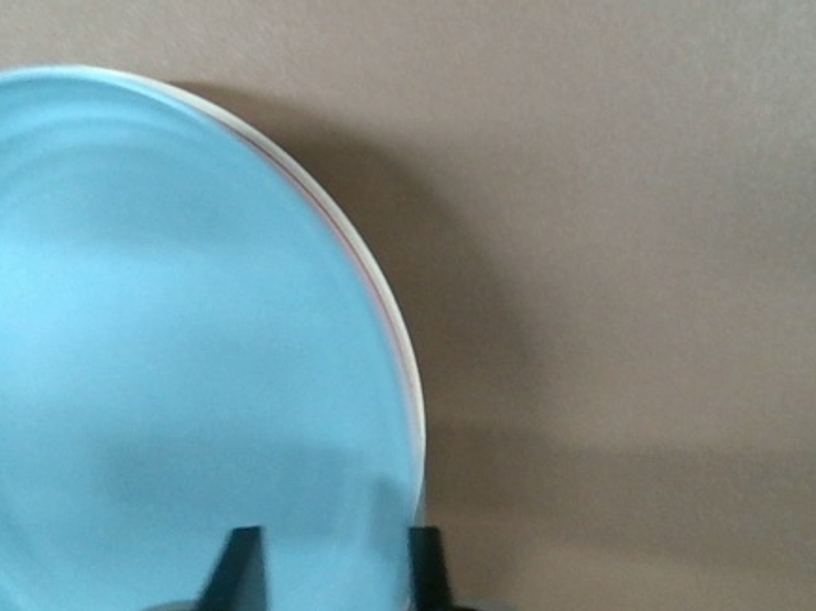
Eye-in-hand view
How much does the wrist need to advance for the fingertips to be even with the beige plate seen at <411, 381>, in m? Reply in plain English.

In the gripper's forward direction, the gap from the tips to the beige plate seen at <411, 381> measures 0.032 m.

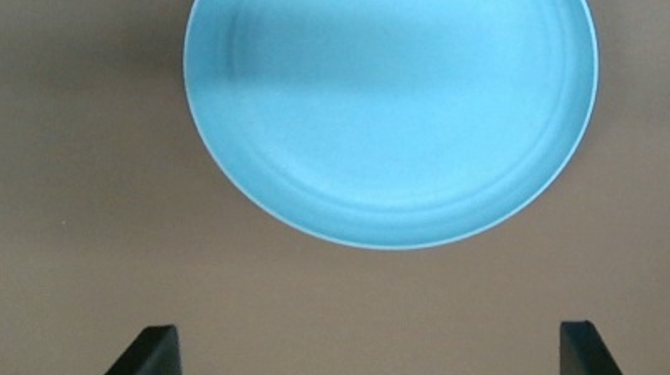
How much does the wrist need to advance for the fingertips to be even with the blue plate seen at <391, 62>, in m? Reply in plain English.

In the gripper's forward direction, the gap from the tips to the blue plate seen at <391, 62> measures 0.170 m.

